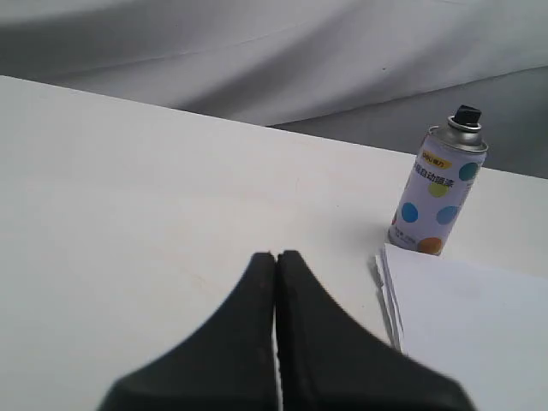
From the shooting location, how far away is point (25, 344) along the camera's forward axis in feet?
0.960

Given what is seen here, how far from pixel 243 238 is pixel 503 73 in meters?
0.643

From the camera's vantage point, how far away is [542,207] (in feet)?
1.809

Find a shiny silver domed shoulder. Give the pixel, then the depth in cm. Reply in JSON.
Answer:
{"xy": [458, 137], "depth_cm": 39.4}

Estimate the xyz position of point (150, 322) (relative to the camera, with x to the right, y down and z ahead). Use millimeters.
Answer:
(-91, 101, 316)

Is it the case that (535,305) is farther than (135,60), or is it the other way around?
(135,60)

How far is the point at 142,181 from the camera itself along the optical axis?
47.0cm

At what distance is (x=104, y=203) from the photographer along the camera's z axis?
43.2 cm

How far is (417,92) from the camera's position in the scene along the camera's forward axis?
819mm

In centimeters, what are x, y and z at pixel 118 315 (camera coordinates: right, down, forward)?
(-11.5, 9.7, 31.8)

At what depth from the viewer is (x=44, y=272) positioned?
34.9 cm

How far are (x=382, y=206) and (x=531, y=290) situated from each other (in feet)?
0.555

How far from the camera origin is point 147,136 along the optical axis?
57.1 centimetres

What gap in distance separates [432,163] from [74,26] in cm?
69.2

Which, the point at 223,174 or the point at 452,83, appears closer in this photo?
the point at 223,174

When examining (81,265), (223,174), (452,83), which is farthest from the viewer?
(452,83)

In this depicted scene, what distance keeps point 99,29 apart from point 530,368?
81.3 centimetres

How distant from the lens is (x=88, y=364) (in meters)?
0.285
